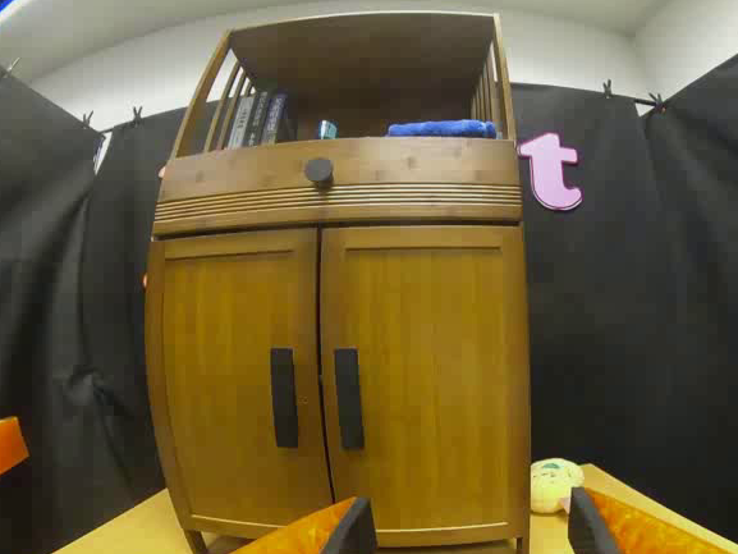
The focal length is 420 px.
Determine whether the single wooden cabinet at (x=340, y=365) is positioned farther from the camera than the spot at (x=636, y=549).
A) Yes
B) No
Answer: A
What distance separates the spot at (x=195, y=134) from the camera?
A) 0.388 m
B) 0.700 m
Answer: B
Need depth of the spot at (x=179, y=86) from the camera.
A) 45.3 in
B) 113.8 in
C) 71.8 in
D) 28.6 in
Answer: C
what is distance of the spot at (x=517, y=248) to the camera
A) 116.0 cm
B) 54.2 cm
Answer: B
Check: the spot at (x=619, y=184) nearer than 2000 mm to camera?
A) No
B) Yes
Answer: B
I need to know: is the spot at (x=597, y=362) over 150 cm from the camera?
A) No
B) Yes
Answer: A
